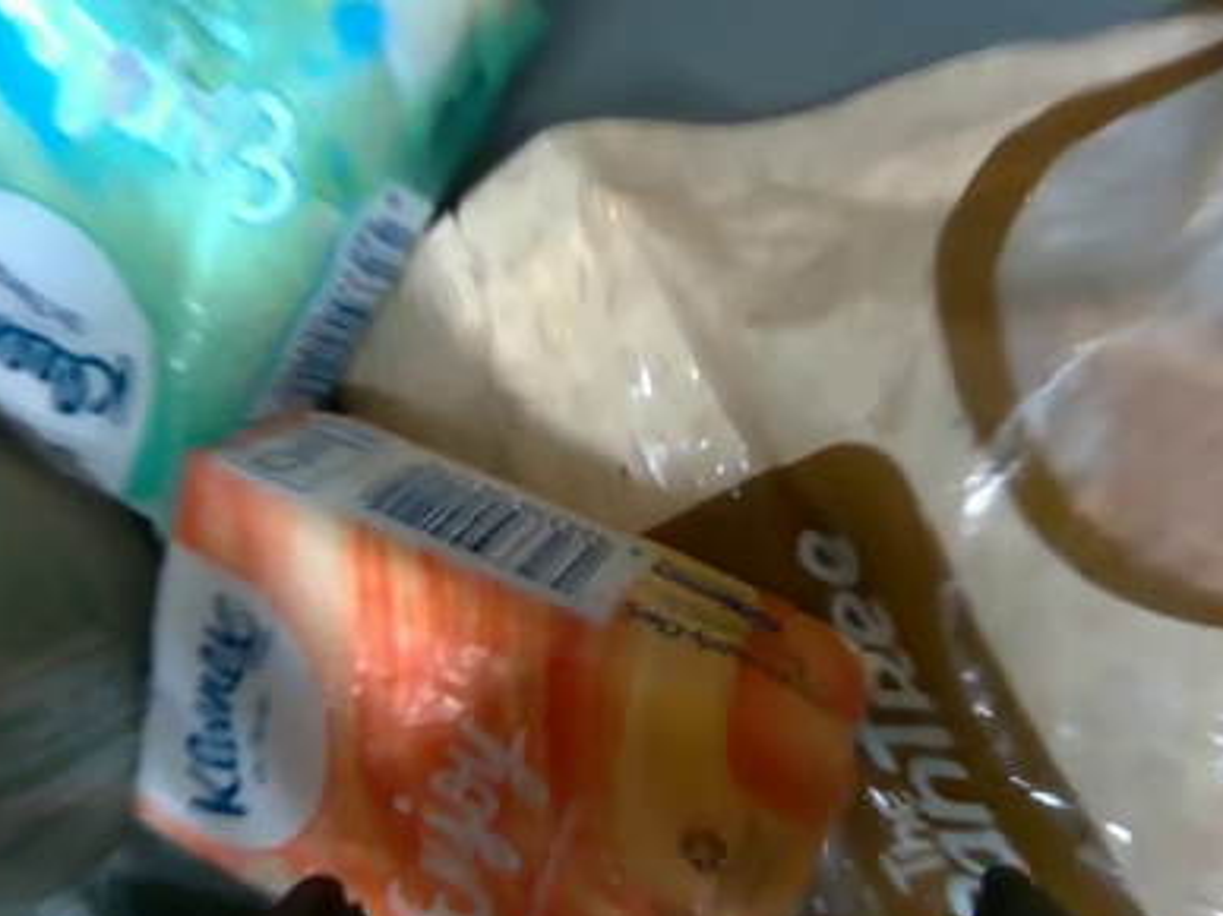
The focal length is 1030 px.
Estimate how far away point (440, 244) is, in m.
0.121
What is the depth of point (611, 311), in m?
0.115
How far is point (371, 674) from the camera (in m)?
0.105
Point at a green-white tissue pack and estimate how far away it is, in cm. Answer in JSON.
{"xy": [134, 219], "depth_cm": 11.2}
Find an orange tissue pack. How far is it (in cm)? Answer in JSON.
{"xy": [516, 788], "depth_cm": 10.4}
